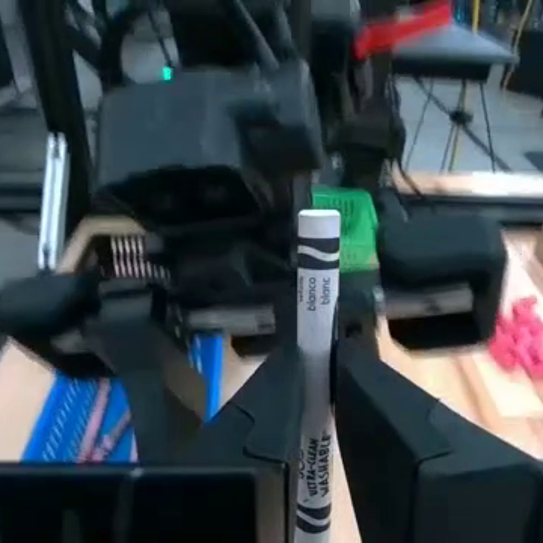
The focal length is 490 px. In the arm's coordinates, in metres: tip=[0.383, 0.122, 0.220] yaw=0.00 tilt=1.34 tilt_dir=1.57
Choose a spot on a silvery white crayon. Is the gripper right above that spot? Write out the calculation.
Silvery white crayon: pixel (317, 326)
Spot straight below the gripper: (324, 357)
Error right in the picture ≈ -0.002 m
Error up in the picture ≈ -0.002 m
Picture right, in the arm's axes = (cos(yaw), sin(yaw)) = (cos(0.00), sin(0.00)) = (1.000, 0.000)
Picture up, in the arm's axes = (-sin(yaw), cos(yaw)) = (0.000, 1.000)
Move = error right · picture right + error up · picture up = -0.002 · (1.000, 0.000) + (-0.002) · (0.000, 1.000) = (-0.002, -0.002) m
Goal = tip + move = (0.383, 0.122) + (-0.002, -0.002) = (0.381, 0.120) m
Length of the move = √((-0.002)² + (-0.002)²) = 0.003 m
Lined up (within 0.02 m)? 0.003 < 0.02, so yes
